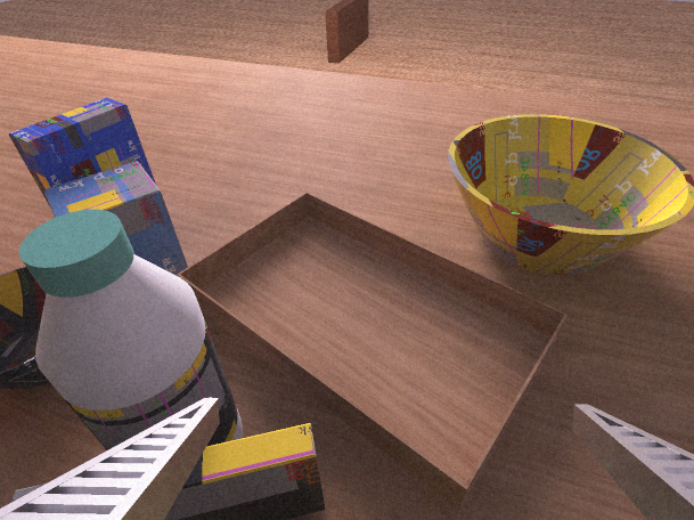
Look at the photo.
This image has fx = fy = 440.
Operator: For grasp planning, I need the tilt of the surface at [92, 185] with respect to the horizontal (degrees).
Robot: 0
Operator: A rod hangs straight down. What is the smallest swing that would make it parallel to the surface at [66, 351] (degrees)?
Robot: 30
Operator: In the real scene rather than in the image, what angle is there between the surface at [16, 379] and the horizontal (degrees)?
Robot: 66
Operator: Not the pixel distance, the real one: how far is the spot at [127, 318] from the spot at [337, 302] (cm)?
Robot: 17.1
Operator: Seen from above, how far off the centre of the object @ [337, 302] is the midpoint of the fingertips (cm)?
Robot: 13.6
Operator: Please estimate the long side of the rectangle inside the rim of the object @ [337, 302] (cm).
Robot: 21.5
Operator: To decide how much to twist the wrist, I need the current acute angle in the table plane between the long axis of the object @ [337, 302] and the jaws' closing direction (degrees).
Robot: 38
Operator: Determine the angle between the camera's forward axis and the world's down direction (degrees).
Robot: 48
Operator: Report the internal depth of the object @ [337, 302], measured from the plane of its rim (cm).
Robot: 2.3
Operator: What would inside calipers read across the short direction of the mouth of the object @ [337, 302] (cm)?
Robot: 12.3
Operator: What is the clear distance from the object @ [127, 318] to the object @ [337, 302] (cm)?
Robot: 3.2
